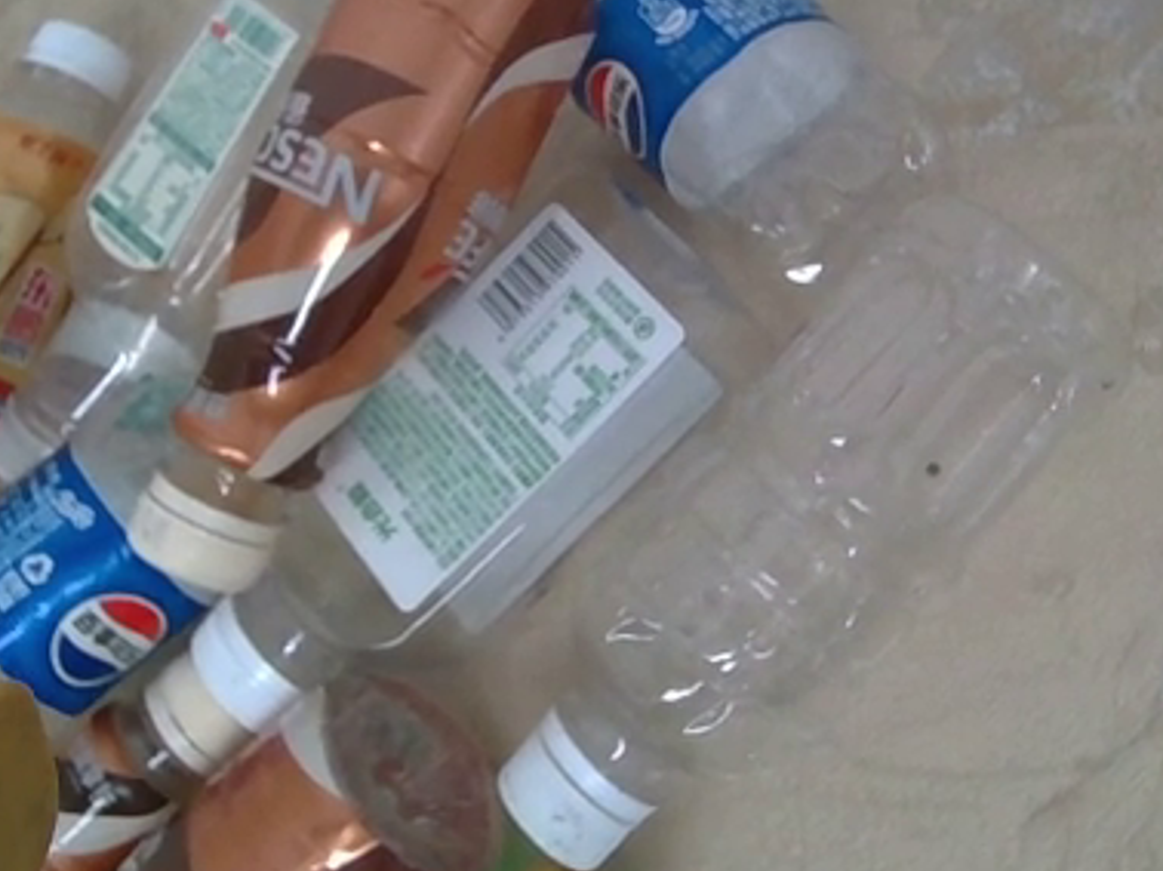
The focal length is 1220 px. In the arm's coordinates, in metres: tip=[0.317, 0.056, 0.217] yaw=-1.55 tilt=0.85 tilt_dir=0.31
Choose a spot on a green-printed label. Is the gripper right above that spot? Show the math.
Green-printed label: at (146, 198)
Where the gripper would land: (932, 736)
Offset right in the picture ≈ -0.185 m
Offset up in the picture ≈ 0.132 m
Picture right, in the arm's axes = (cos(yaw), sin(yaw)) = (cos(-1.55), sin(-1.55)) = (0.021, -1.000)
Picture up, in the arm's axes = (-sin(yaw), cos(yaw)) = (1.000, 0.021)
Move = offset right · picture right + offset up · picture up = -0.185 · (0.021, -1.000) + 0.132 · (1.000, 0.021) = (0.128, 0.188) m
Target = tip + move = (0.317, 0.056) + (0.128, 0.188) = (0.445, 0.244) m
Distance to move = √(0.128² + 0.188²) = 0.227 m
Lined up (within 0.02 m)? 0.227 ≥ 0.02, so no
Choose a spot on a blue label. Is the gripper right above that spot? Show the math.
Blue label: at (44, 577)
Where the gripper would land: (932, 736)
Offset right in the picture ≈ -0.198 m
Offset up in the picture ≈ 0.034 m
Picture right, in the arm's axes = (cos(yaw), sin(yaw)) = (cos(-1.55), sin(-1.55)) = (0.021, -1.000)
Picture up, in the arm's axes = (-sin(yaw), cos(yaw)) = (1.000, 0.021)
Move = offset right · picture right + offset up · picture up = -0.198 · (0.021, -1.000) + 0.034 · (1.000, 0.021) = (0.030, 0.199) m
Target = tip + move = (0.317, 0.056) + (0.030, 0.199) = (0.347, 0.255) m
Distance to move = √(0.030² + 0.199²) = 0.201 m
Lined up (within 0.02 m)? 0.201 ≥ 0.02, so no
